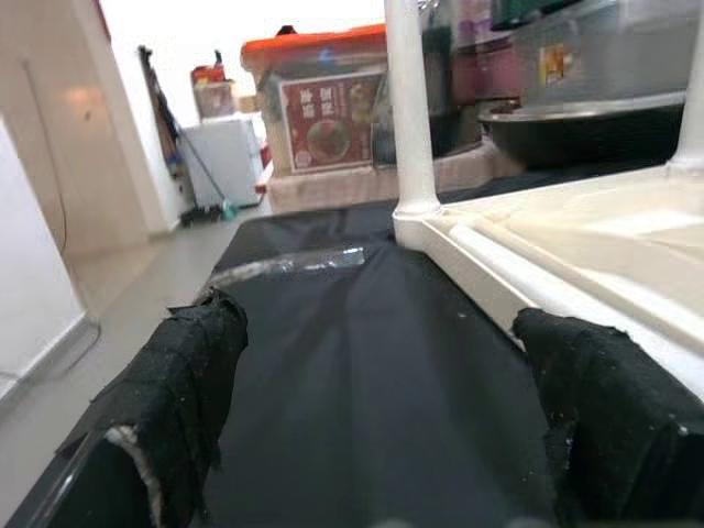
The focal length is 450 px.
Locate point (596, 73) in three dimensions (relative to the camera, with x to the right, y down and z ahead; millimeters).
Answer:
(332, -266, 625)

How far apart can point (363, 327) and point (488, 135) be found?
0.58 m

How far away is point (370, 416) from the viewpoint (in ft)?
0.76

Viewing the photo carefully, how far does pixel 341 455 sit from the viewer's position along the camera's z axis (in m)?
0.21

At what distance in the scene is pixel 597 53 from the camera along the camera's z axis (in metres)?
0.61

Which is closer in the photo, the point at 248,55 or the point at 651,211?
the point at 651,211

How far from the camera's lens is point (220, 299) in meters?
0.10

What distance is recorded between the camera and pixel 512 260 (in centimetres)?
34.8

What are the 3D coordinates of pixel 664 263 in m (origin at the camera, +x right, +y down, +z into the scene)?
(0.209, 0.000, 0.306)

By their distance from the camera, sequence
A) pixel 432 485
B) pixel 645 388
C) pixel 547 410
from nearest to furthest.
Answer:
1. pixel 645 388
2. pixel 547 410
3. pixel 432 485

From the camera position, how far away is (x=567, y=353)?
0.271 ft

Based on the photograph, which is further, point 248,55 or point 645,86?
point 248,55

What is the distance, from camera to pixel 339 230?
1.806ft

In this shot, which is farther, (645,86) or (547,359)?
(645,86)

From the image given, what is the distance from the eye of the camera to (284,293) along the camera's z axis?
0.39 metres

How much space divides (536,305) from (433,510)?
0.14 metres

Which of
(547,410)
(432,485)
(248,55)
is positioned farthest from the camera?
(248,55)

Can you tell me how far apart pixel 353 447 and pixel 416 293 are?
16.5 centimetres

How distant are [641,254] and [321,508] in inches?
10.89

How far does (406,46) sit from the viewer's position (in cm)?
40.3

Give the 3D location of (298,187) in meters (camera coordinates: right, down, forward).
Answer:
(-0.127, -0.164, 0.968)

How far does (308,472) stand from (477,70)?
1033mm

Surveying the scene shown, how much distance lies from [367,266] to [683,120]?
394 millimetres
